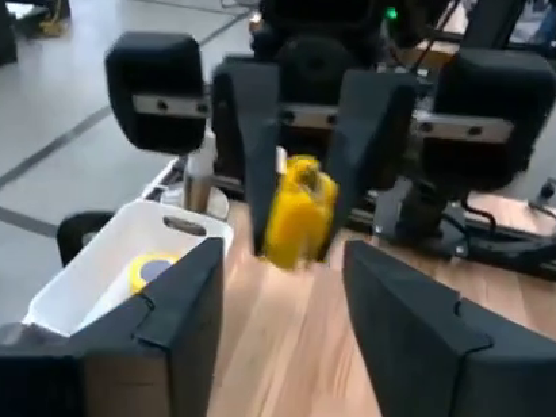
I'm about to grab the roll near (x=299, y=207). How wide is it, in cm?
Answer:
1.9
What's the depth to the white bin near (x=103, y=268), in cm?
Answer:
49.2
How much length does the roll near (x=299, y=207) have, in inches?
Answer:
1.5
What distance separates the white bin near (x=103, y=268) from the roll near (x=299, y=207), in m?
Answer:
0.410
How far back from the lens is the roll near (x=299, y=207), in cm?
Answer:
13.2
